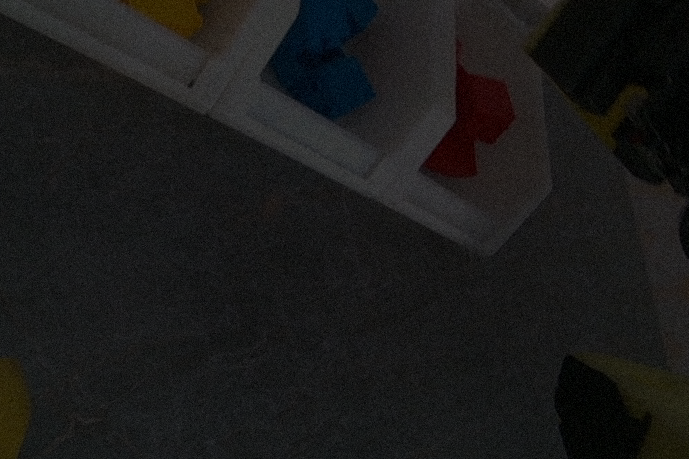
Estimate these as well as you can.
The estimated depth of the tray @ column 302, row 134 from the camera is 301mm.
